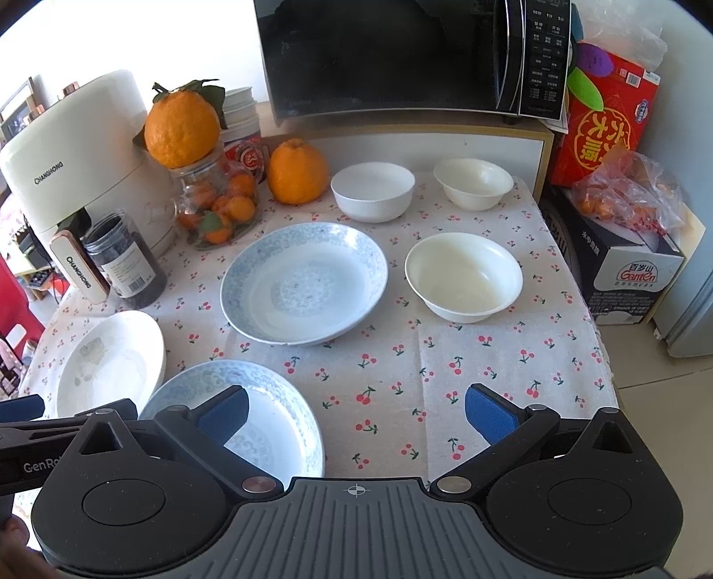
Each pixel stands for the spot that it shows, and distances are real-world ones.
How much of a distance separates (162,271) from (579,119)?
0.788 m

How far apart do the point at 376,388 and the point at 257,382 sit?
10.2cm

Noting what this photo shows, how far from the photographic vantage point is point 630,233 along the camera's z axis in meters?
0.494

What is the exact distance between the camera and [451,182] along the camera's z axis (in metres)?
0.453

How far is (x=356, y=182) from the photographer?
444 mm

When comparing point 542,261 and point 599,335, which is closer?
point 599,335

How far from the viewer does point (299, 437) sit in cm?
24.4

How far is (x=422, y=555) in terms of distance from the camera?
1.55 inches

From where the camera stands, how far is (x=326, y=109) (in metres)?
0.418

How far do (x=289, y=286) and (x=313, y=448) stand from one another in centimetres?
18.7

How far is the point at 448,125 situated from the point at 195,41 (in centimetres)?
52.7

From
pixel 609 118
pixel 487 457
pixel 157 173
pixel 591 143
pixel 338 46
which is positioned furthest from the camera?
pixel 591 143

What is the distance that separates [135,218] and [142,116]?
6.02 inches

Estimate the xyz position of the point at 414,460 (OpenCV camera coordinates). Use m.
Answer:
(0.043, 0.117, 0.233)

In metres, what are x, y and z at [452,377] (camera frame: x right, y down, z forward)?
(0.083, 0.060, 0.278)

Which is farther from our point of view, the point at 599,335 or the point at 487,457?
the point at 599,335

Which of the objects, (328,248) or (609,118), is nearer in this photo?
(328,248)

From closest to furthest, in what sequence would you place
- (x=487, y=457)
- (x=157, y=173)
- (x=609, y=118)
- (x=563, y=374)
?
(x=487, y=457), (x=563, y=374), (x=157, y=173), (x=609, y=118)

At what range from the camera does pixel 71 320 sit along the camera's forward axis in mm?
372

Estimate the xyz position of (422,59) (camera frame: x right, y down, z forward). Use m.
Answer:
(0.088, -0.340, 0.357)

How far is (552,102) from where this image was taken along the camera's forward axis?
1.197 feet

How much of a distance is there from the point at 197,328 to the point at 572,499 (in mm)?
362

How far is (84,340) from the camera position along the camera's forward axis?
308 millimetres
